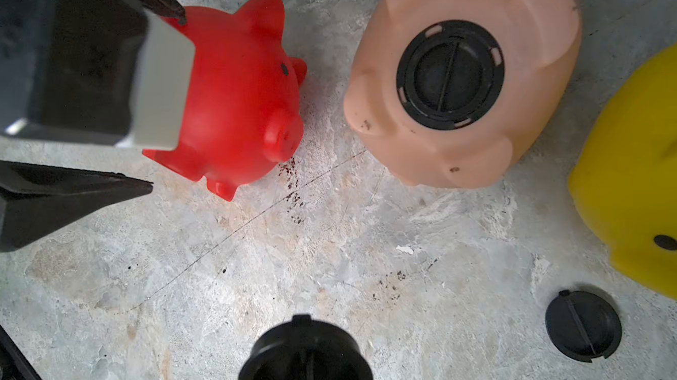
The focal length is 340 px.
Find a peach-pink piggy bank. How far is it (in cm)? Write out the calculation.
Position in the image: (469, 47)
Opposite edges: (373, 14), (557, 102)
Span in the image = √((557 − 373)² + (102 − 14)²) = 204 px
Real span ≈ 8.8 cm
Distance = focal length × real span ÷ span in the image = 340 × 8.8 ÷ 204 = 14.7 cm
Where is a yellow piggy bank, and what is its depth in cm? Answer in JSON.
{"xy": [675, 174], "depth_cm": 12.9}
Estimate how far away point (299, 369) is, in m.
0.086
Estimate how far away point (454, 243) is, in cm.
23.0
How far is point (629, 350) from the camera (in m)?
0.199
